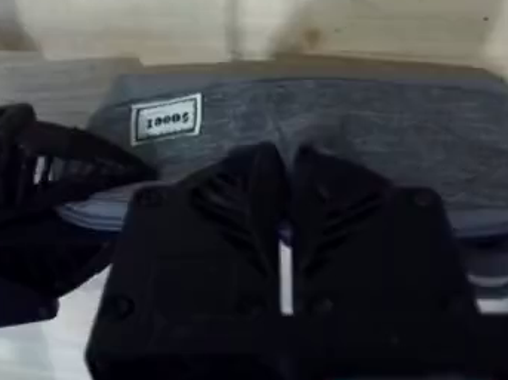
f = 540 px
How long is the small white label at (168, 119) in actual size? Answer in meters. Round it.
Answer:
0.04 m
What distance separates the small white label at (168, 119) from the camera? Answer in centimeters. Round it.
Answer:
25 cm
